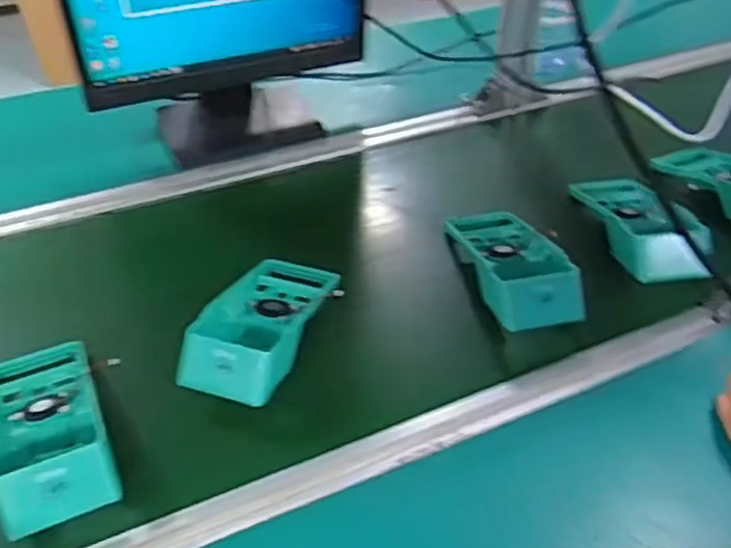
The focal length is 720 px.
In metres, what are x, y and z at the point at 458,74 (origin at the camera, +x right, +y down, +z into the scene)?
(0.127, -0.274, 0.991)

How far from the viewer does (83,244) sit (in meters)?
0.954

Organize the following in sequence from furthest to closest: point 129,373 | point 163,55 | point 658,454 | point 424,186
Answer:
point 424,186 > point 129,373 > point 163,55 > point 658,454

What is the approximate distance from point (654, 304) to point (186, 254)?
568mm

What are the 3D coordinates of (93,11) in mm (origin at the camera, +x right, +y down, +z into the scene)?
(-297, -287, 792)

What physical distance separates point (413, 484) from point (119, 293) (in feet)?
1.826

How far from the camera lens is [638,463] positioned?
0.577 meters

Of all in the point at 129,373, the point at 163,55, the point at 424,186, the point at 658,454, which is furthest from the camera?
the point at 424,186

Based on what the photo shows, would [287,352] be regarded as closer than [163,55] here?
Yes

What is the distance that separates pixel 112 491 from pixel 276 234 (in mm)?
450

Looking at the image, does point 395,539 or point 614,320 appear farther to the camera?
point 614,320

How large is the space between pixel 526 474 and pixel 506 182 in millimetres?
552

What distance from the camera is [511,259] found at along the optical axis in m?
0.742

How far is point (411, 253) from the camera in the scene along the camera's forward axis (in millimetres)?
1111

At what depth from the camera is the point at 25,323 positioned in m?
0.966

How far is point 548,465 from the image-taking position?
57.6 cm

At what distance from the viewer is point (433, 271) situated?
3.612 ft

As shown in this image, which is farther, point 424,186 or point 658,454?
point 424,186

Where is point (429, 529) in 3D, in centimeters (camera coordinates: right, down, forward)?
(4.7, 19.0, 53.7)

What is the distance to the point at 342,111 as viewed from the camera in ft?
3.325

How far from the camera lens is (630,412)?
0.607 metres

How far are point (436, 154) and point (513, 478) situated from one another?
593mm

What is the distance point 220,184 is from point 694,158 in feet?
1.891
